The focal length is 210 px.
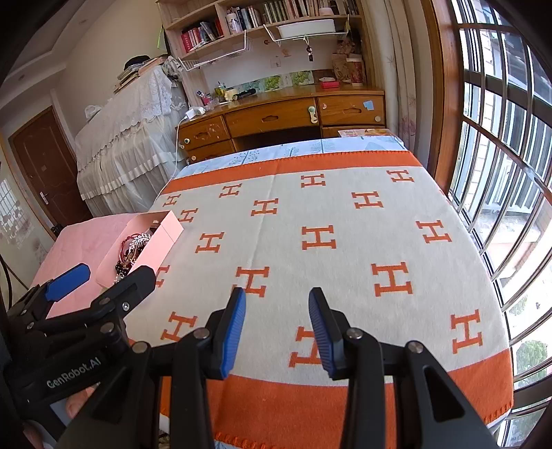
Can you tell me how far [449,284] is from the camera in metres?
0.185

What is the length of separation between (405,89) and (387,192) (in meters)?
0.789

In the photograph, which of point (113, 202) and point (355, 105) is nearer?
point (355, 105)

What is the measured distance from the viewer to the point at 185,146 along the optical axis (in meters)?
1.133

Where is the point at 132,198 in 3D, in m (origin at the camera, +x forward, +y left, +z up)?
(1.370, 1.145, 0.311)

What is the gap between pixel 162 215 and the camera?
36.3 centimetres

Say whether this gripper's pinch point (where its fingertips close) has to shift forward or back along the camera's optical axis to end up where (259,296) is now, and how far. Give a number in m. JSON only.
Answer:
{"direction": "forward", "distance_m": 0.116}

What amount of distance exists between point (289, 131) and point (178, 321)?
3.416 ft

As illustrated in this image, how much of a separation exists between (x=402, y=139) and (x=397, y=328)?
102.5 centimetres

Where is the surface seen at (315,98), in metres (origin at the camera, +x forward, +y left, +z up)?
(0.836, -0.184, 0.661)

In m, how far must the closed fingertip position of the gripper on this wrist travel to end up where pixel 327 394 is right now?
0.118

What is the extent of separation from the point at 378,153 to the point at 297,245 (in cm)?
31.5

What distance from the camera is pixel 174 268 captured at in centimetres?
31.3

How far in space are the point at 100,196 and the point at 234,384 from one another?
2.139 metres

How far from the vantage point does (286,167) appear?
44.9cm

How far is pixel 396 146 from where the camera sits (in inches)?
16.91

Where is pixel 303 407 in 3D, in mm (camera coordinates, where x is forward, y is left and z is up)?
(147, -25, -155)

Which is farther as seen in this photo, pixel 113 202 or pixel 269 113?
pixel 113 202

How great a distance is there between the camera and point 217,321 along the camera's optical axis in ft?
0.295

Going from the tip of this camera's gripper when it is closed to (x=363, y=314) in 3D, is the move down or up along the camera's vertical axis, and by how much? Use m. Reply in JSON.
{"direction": "down", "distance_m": 0.044}

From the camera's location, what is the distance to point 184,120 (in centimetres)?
107.4

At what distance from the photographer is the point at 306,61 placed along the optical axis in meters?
1.054

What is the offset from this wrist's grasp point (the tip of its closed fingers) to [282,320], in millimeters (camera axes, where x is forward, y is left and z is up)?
(88, -5, -53)

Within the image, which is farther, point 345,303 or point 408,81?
point 408,81

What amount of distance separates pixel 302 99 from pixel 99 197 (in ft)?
6.356

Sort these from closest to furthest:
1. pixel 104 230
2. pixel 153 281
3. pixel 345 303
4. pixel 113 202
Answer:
pixel 153 281 < pixel 345 303 < pixel 104 230 < pixel 113 202

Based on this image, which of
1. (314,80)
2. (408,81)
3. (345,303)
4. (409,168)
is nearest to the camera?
(345,303)
